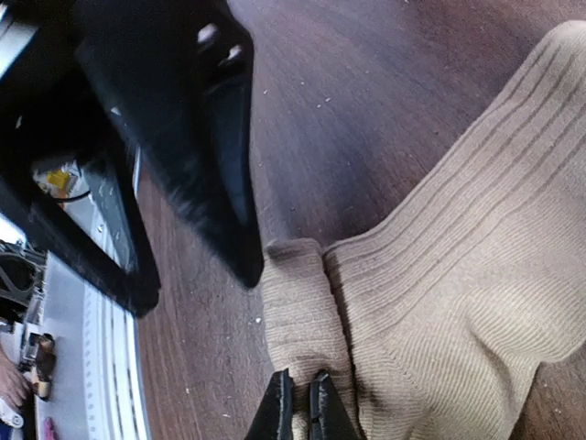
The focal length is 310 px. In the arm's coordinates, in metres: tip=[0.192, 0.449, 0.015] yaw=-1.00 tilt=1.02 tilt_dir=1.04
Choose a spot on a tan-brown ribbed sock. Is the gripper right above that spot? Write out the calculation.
Tan-brown ribbed sock: at (461, 293)
Going straight down, the gripper lands at: (321, 381)
Error right in the image ≈ 0.052 m
Error up in the image ≈ 0.022 m
Image right, in the arm's axes = (cos(yaw), sin(yaw)) = (cos(-1.00), sin(-1.00)) = (0.540, -0.841)
Image up, in the arm's axes = (-sin(yaw), cos(yaw)) = (0.841, 0.540)
Move = error right × image right + error up × image up = 0.052 × (0.540, -0.841) + 0.022 × (0.841, 0.540) = (0.047, -0.032) m
Goal = tip + move = (0.192, 0.449) + (0.047, -0.032) = (0.239, 0.417) m
Length of the move = √(0.047² + (-0.032)²) = 0.057 m
Lined up (within 0.02 m)? 0.057 ≥ 0.02, so no
